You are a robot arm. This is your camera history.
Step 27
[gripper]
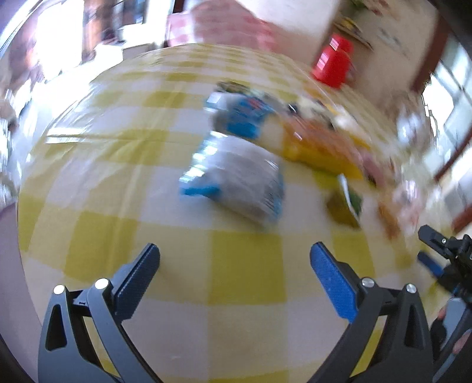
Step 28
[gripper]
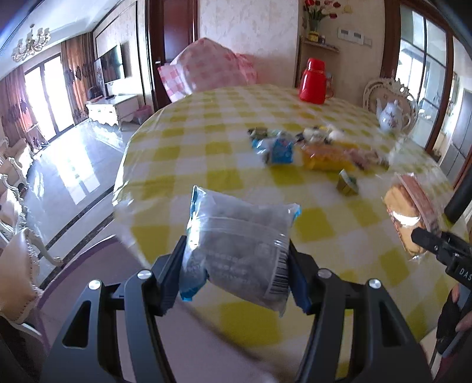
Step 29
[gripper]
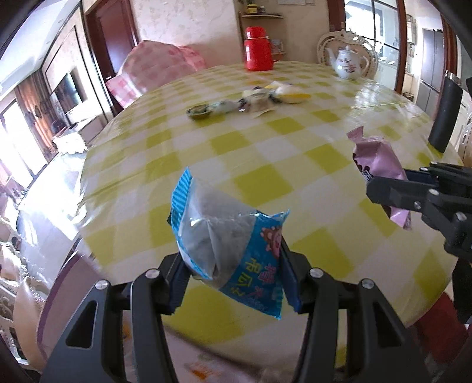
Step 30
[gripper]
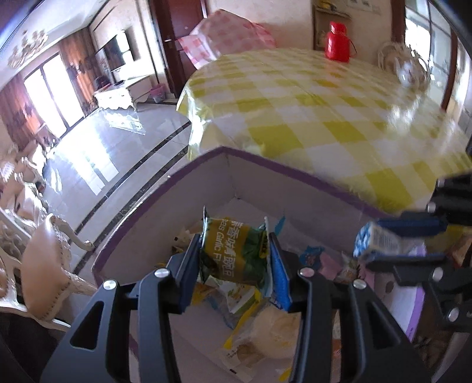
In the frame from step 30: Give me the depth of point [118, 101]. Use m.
2.493 m or so.
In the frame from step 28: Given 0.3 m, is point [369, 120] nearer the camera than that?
No.
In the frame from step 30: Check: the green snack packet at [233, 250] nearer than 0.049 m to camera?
No.
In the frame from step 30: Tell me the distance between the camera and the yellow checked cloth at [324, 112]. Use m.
0.264 m, roughly.
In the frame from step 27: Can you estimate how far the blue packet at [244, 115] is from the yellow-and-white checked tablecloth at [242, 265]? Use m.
I'd say 0.141 m.
